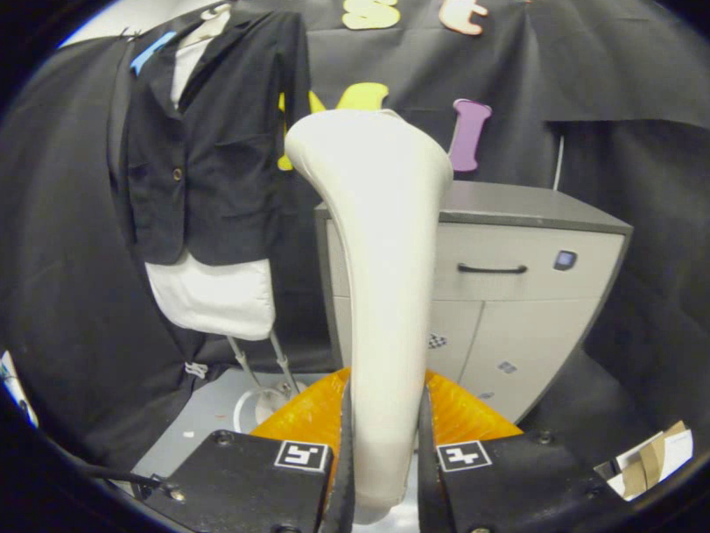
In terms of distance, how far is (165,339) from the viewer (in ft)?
3.916

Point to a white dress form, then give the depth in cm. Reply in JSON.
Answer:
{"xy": [212, 294], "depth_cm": 50.5}

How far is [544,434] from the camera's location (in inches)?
2.24

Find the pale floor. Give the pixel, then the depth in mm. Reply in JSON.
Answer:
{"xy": [200, 421], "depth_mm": 1054}

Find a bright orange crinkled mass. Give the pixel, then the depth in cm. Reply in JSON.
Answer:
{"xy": [461, 415], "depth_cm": 8.9}

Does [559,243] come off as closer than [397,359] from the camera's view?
No

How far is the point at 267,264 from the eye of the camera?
497mm

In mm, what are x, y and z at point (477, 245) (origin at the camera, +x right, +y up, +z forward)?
(185, 35, 399)

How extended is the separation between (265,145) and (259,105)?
0.295 feet

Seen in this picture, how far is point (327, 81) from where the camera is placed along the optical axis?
27.08 inches

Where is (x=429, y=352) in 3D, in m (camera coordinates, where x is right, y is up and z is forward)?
(0.143, -0.198, 0.524)

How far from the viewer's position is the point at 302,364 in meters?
1.276

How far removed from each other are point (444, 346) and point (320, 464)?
501 millimetres

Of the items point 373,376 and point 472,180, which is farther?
point 472,180

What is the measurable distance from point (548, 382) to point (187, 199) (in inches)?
36.74

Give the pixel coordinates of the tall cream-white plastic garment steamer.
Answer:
[377, 287]

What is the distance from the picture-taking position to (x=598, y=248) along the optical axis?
0.356 m

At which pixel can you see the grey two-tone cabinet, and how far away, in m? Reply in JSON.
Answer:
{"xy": [523, 287], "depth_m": 0.422}

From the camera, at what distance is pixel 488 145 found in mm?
837

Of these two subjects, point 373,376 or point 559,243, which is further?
point 559,243

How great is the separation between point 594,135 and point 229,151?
0.941m

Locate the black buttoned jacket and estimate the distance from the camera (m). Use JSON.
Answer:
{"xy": [216, 139], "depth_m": 0.409}

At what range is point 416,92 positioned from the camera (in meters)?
0.736
